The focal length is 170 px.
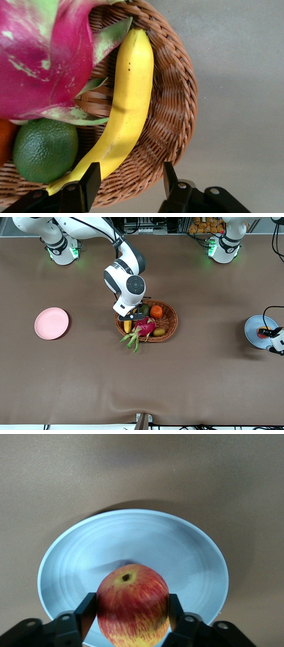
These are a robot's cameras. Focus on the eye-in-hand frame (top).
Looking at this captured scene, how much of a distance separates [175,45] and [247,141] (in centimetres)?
23.8

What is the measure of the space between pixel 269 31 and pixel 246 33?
36 millimetres

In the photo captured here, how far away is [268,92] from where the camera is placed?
276 millimetres

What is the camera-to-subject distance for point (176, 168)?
0.294 metres

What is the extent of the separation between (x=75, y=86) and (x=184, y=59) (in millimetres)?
102

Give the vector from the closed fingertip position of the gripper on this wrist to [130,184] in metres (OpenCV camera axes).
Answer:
(-0.005, 0.038, 0.051)

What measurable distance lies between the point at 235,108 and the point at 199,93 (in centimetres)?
7.1

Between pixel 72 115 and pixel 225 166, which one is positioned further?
pixel 225 166

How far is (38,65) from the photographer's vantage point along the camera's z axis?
103 millimetres

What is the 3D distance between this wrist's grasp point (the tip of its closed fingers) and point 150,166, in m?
0.056

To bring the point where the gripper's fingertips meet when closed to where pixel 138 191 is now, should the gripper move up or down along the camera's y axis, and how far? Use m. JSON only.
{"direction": "down", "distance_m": 0.044}

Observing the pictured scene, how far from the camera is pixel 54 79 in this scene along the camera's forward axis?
4.52 inches

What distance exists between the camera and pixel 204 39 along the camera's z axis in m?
0.233

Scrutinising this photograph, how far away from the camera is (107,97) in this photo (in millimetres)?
221

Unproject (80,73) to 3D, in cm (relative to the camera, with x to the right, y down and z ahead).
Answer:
(-4.8, -2.6, 13.1)

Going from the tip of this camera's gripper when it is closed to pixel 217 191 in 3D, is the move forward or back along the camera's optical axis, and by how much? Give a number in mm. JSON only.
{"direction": "back", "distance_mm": 61}

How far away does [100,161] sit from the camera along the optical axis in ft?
0.651

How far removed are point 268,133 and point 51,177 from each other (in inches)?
13.60

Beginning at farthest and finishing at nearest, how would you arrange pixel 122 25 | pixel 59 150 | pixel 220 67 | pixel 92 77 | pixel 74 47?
pixel 220 67 > pixel 92 77 > pixel 59 150 > pixel 122 25 > pixel 74 47

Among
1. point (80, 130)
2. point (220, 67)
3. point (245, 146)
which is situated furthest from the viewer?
point (245, 146)

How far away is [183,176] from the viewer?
302 mm

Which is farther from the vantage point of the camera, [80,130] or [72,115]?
[80,130]

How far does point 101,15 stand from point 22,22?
99 mm

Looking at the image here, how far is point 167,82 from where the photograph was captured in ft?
0.660

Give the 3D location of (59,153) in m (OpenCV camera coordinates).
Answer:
(-0.087, 0.048, 0.178)

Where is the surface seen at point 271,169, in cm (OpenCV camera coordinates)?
(25.0, 12.0, 33.0)

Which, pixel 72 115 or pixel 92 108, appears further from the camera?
pixel 92 108
